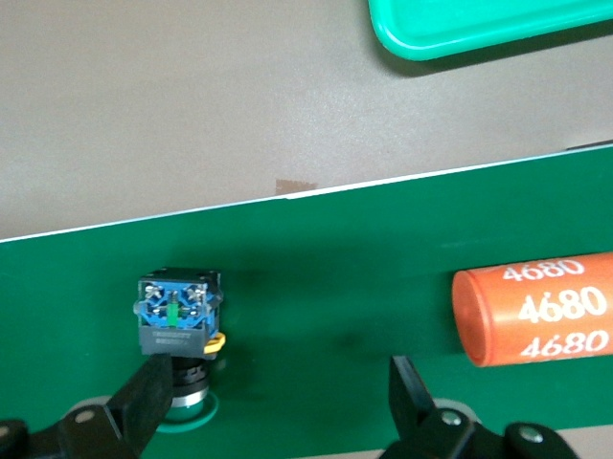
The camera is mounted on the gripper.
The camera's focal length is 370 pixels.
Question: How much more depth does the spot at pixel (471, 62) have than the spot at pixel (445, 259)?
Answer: 5.5 cm

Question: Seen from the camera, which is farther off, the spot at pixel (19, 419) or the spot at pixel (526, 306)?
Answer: the spot at pixel (19, 419)

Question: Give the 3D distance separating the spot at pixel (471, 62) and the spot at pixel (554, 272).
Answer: 15.3 cm

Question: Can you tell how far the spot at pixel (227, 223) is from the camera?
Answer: 19.7 cm

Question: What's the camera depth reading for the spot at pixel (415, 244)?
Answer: 19.2 cm

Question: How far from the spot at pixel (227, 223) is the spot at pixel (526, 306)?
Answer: 14.9 cm

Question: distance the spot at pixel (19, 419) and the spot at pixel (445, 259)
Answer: 26.1 cm

